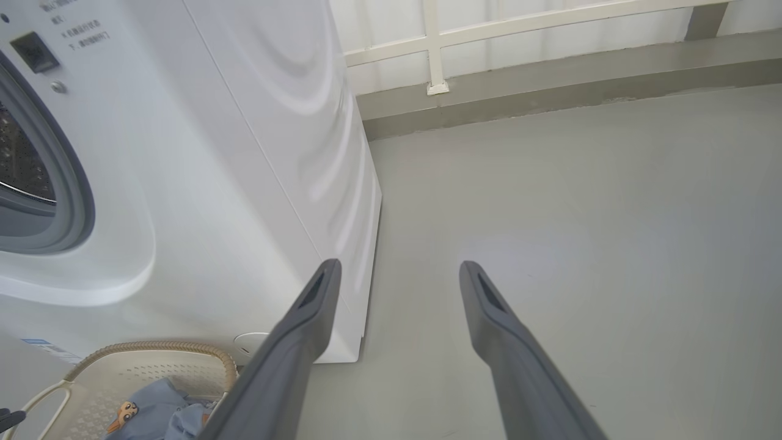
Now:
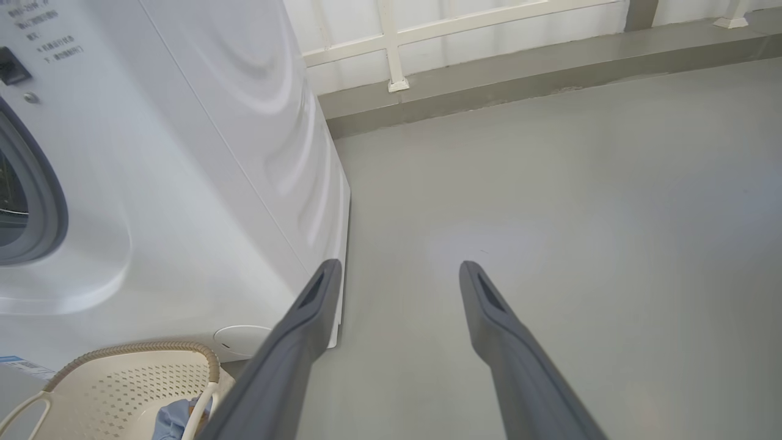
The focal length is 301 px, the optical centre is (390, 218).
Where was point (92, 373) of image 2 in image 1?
[113, 366]
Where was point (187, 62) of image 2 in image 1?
[224, 54]
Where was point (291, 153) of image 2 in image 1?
[326, 155]
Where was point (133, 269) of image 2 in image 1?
[157, 269]
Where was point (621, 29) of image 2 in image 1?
[681, 38]
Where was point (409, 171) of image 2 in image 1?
[444, 178]
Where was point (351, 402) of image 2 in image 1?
[370, 425]
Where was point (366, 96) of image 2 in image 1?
[402, 99]
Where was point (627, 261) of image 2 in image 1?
[689, 296]
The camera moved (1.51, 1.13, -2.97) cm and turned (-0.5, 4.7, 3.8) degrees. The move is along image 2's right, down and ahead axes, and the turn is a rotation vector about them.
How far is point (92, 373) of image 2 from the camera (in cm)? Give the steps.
Same point in image 1: (113, 366)
Lens distortion: too large to triangulate
Estimated depth ≈ 40.9 cm
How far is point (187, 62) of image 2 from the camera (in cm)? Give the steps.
Same point in image 1: (224, 54)
Lens distortion: small
Corrected for the turn = (224, 54) rotated by (0.5, -4.7, -3.8) degrees = (178, 55)
Disparity in x = 178 − 187 = -9 px, too small to triangulate
Estimated depth ≈ 22.8 cm
